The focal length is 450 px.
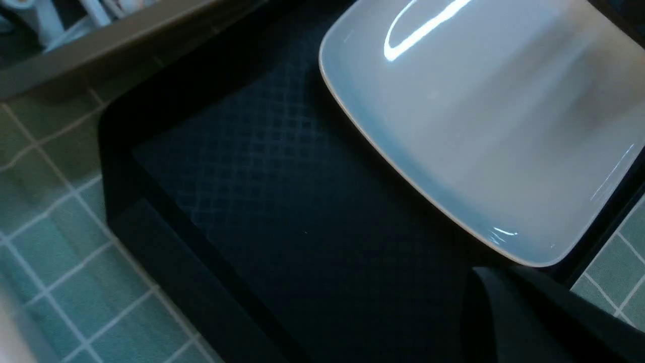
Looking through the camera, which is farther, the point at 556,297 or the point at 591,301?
the point at 591,301

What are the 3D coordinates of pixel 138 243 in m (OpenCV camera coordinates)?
(-0.113, 0.034, 0.277)

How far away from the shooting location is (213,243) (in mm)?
288

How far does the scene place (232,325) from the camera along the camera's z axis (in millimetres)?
268

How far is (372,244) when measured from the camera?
1.026ft

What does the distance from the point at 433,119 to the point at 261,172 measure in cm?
13.9

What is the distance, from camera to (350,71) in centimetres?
33.7

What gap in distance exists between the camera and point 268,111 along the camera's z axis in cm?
32.3

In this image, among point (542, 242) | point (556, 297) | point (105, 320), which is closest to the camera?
point (556, 297)

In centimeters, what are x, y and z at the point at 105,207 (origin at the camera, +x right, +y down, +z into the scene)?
(-13.8, 1.3, 28.7)

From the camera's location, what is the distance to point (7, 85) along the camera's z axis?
0.211 metres

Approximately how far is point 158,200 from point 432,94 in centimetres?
21.6

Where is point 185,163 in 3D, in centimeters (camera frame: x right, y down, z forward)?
(-9.2, -1.6, 30.0)

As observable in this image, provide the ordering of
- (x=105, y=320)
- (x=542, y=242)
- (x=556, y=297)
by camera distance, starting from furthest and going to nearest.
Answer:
(x=542, y=242), (x=105, y=320), (x=556, y=297)

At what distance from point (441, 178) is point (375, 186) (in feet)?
0.166

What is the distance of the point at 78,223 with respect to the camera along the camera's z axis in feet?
0.926

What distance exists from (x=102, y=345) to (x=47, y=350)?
0.093 feet

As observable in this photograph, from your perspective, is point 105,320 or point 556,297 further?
point 105,320

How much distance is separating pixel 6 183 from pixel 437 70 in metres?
0.309

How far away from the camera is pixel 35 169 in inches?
11.20

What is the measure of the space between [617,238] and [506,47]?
17.7 centimetres

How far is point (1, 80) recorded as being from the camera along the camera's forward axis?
21.1 cm

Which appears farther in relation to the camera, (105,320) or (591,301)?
(591,301)
